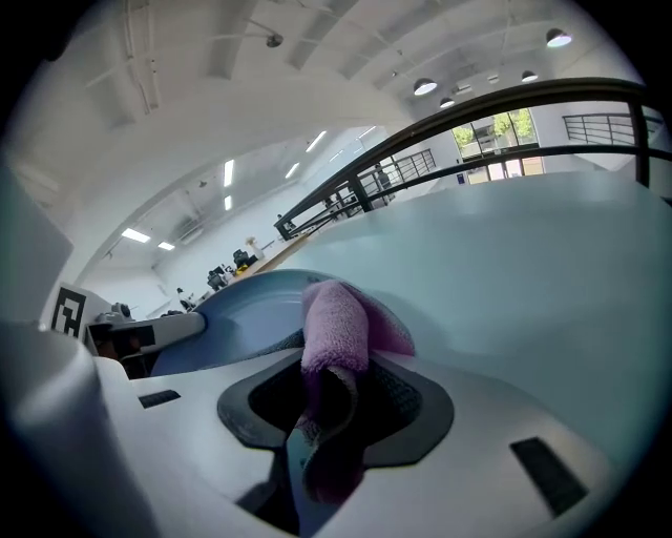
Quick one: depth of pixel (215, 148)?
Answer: 144.3 centimetres
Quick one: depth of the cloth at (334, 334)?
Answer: 8.6 centimetres
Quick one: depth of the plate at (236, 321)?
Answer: 16.9 centimetres
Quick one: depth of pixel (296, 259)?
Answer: 65.5 centimetres
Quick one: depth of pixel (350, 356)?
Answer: 7.3 centimetres
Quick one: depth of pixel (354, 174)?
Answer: 82.4 centimetres
